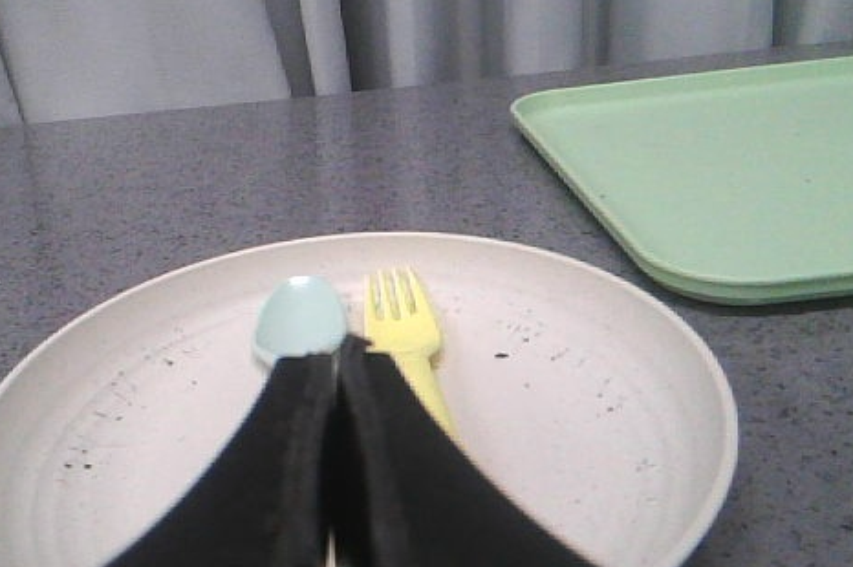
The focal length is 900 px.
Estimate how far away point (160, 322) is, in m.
0.312
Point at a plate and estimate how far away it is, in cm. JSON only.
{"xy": [588, 392], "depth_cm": 27.0}
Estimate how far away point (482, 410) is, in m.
0.270
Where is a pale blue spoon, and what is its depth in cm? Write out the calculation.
Location: (297, 319)
Opposite edges: (254, 330), (344, 306)
Apparent size = √((344 − 254)² + (330 − 306)²) = 93 px
Real size ≈ 3.3 cm
Distance = focal length × real size / apparent size = 900 × 3.3 / 93 = 31.9 cm
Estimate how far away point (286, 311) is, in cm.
31.8
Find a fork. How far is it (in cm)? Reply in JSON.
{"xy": [403, 326], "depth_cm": 30.5}
